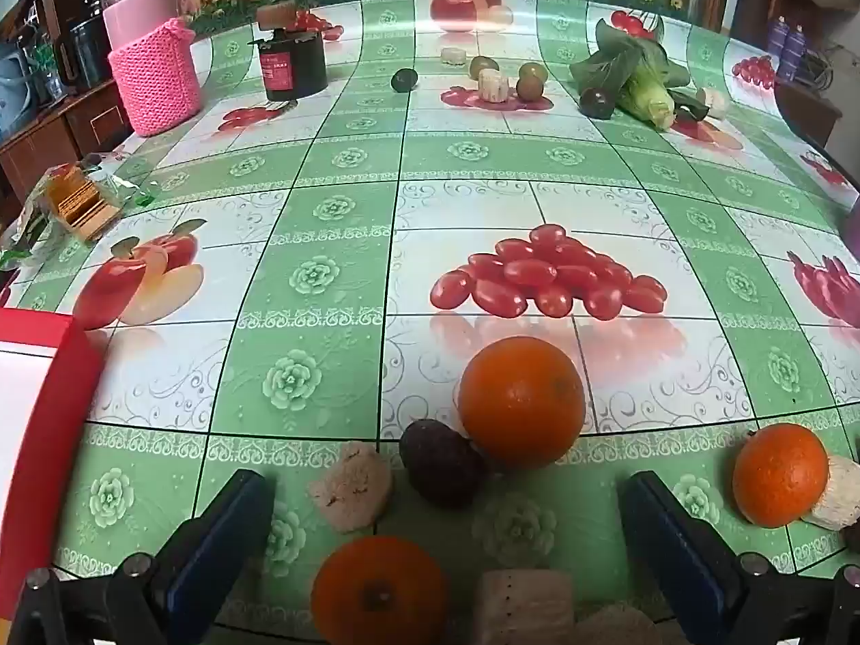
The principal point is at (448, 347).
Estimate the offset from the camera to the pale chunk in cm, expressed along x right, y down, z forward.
[-2.3, 3.3, 10.0]
